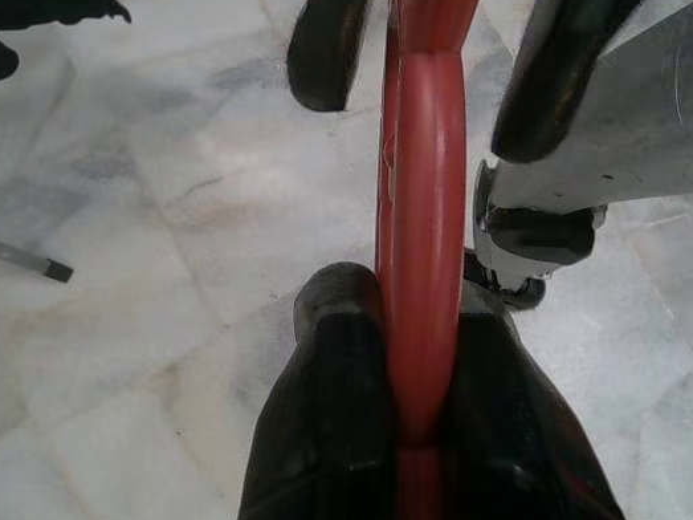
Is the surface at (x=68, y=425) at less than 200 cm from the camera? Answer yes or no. yes
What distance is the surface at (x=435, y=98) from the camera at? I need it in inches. 2.5
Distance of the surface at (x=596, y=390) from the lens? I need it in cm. 79.1
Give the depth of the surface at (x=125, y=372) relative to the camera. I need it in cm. 77.5
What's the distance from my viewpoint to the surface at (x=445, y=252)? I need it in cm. 6.4
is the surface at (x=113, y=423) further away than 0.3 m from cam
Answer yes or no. yes
